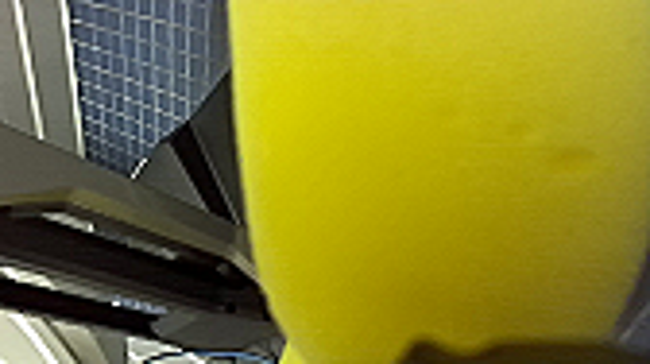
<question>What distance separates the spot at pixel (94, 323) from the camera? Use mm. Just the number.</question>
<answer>287</answer>
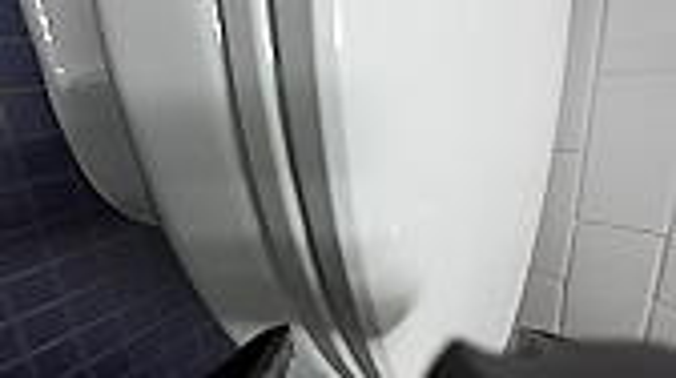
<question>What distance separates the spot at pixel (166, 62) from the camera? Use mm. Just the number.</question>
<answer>123</answer>
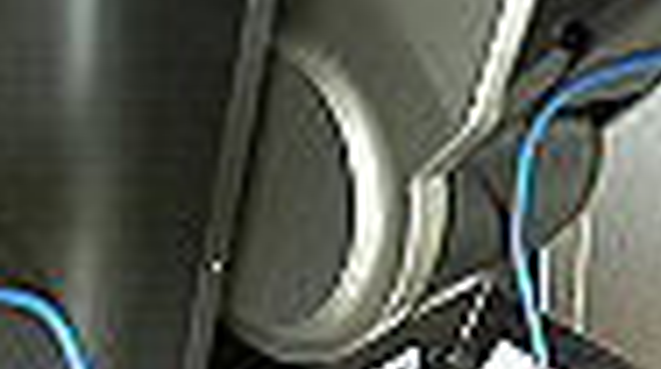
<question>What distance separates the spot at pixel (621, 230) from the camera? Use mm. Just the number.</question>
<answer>1465</answer>
